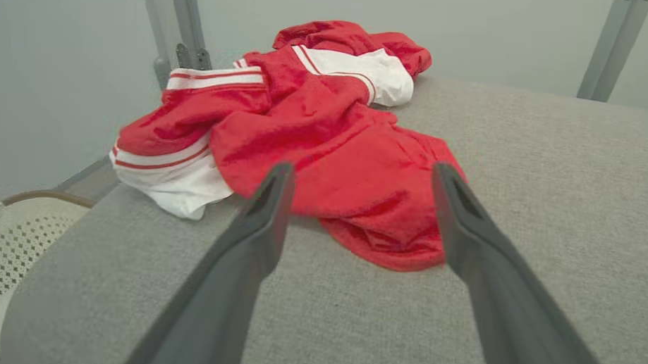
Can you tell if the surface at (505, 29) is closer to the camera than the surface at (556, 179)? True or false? false
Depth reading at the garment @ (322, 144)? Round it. 0.29 meters
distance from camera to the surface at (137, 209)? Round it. 0.28 meters
